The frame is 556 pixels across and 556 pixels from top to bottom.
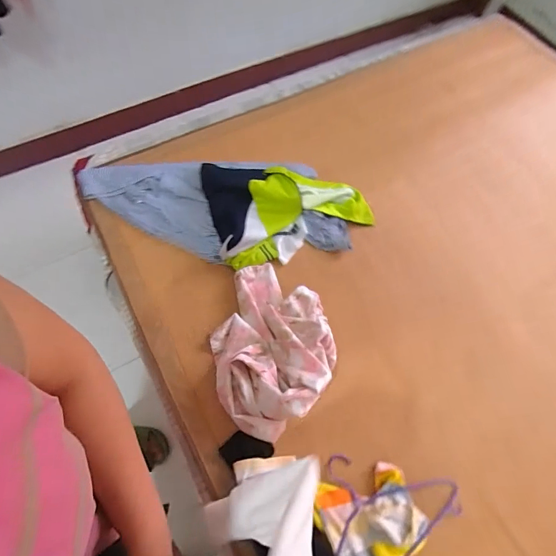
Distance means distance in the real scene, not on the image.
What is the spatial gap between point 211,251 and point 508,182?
0.90 meters

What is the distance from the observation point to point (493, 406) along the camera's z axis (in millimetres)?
897

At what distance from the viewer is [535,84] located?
129.0cm

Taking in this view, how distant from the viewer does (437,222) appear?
1080 mm

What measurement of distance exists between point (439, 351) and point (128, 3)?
1.20 m

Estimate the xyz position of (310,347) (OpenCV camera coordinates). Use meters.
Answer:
(0.065, 0.147, 0.817)

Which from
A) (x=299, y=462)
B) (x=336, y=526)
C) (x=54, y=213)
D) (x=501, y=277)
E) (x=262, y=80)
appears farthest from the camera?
(x=262, y=80)

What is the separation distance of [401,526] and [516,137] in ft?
3.71

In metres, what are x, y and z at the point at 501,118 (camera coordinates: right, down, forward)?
(0.698, -0.507, 1.225)

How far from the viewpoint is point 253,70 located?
1.68 m

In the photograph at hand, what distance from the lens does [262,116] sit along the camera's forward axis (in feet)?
3.75

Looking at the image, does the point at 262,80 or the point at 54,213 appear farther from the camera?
the point at 262,80

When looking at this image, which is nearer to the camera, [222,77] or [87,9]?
[87,9]

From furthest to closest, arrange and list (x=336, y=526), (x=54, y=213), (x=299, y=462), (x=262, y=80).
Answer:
1. (x=262, y=80)
2. (x=54, y=213)
3. (x=336, y=526)
4. (x=299, y=462)

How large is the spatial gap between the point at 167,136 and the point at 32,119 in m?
0.67

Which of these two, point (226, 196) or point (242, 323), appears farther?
point (226, 196)

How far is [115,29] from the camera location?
105.5cm

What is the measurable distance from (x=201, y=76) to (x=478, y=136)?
1061 millimetres

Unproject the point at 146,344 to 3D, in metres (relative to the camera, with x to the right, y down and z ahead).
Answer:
(-0.314, 0.156, 0.861)

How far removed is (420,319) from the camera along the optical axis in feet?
3.13

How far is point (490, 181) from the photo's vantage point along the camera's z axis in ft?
3.83

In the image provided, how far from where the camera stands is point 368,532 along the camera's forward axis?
29.39 inches

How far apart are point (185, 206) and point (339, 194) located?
41.8cm
